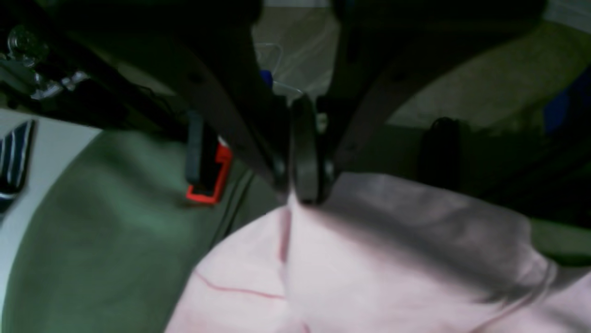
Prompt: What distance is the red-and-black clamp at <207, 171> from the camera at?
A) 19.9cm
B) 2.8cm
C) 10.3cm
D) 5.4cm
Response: A)

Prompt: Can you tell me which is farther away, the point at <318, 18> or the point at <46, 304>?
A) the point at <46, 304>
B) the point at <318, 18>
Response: B)

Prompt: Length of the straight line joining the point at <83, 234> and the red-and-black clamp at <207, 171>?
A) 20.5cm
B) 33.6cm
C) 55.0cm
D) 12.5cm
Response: D)

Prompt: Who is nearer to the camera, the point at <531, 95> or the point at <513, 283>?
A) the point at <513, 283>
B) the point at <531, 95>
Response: A)

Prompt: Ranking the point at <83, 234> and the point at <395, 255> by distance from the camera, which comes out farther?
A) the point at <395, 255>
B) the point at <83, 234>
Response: B)

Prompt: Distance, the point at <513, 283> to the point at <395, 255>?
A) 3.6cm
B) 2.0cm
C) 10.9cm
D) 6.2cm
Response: D)

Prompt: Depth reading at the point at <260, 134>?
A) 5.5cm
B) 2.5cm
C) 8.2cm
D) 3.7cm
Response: C)

